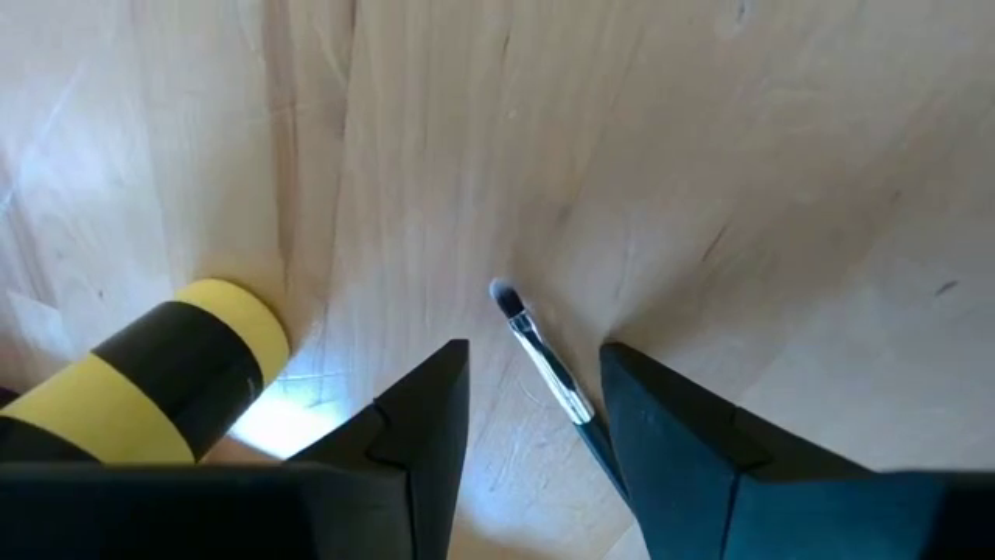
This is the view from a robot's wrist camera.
**Question:** Say the yellow bottle at [164, 374] is blown leftward. Does it drift toward the middle or the edge of the image?
[A] the edge [B] the middle
**Answer:** [A]

**Question:** Would pulling the yellow bottle at [164, 374] to the right bring it closer to the centre of the photo?
[A] no [B] yes
**Answer:** [B]

